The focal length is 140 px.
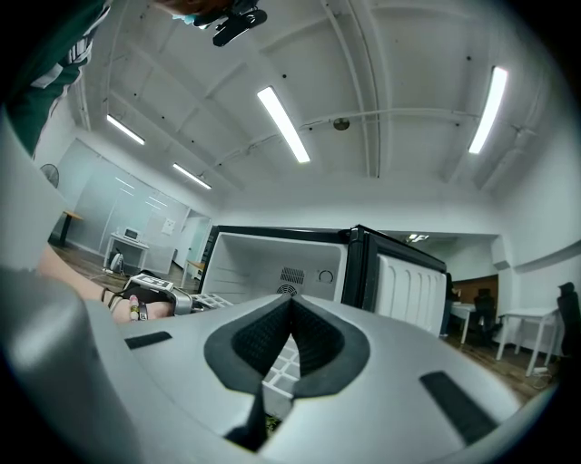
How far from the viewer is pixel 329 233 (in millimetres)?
264

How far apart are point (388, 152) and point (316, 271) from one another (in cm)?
264.0

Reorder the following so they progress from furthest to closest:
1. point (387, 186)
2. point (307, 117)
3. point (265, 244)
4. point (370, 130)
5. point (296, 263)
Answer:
1. point (387, 186)
2. point (307, 117)
3. point (370, 130)
4. point (296, 263)
5. point (265, 244)

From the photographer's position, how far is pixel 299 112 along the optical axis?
1899 millimetres

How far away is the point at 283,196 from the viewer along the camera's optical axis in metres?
3.486

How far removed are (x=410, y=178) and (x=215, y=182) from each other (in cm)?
555.3

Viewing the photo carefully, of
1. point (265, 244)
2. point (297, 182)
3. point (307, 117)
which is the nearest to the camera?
point (265, 244)

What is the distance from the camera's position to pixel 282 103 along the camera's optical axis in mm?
1202

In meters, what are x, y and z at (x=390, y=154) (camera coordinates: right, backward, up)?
(1.770, -1.966, 1.343)

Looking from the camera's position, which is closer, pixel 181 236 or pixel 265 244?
pixel 265 244

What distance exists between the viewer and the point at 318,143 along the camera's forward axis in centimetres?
244.3

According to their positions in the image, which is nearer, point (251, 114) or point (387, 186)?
point (251, 114)

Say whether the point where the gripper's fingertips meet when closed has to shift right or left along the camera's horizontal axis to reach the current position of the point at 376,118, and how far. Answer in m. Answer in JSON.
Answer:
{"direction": "right", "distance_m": 1.185}

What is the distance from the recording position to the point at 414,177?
2156 millimetres

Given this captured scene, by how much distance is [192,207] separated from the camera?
13.306ft

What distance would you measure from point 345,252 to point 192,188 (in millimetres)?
5386

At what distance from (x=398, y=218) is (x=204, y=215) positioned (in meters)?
5.626

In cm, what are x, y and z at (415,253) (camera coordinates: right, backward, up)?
(26.2, -23.2, -5.2)

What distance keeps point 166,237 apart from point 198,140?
2989 mm

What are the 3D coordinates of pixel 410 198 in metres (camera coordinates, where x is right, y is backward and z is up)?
(2.284, -2.120, 0.601)

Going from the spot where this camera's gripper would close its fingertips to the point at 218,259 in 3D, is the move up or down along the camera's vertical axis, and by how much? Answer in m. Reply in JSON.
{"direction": "down", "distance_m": 0.043}

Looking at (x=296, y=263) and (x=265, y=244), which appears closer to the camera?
(x=265, y=244)

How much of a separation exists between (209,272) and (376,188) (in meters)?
3.046

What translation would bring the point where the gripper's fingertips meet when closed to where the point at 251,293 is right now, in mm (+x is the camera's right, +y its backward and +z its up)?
(-153, -398, -202)

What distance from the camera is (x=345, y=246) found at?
24.2 cm

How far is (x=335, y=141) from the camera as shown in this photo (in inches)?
90.22

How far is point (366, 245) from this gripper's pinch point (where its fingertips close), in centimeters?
14.8
